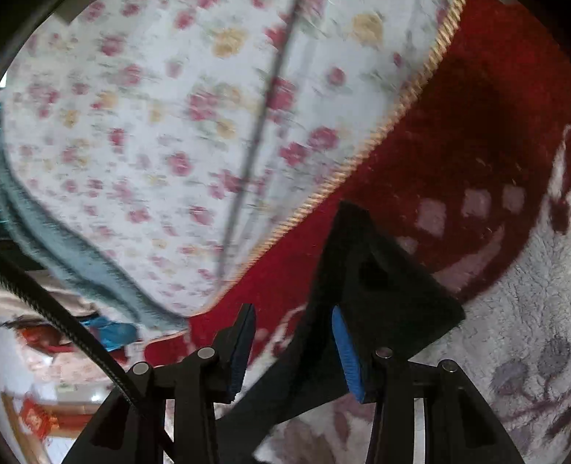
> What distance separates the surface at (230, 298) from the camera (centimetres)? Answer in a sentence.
I'd estimate 33.5 cm.
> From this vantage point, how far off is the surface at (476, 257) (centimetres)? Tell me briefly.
Maybe 9.6 cm.
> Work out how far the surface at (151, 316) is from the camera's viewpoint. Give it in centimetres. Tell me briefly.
46.4 cm or so.
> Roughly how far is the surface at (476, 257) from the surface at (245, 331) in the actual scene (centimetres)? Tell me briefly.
About 13.4 cm apart.
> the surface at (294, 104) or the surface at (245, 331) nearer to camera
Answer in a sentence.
The surface at (245, 331) sits closer.
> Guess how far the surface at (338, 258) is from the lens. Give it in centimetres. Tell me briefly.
Approximately 17.8 cm.
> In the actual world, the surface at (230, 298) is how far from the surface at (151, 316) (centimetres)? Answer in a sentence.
I'd say 30.2 cm.
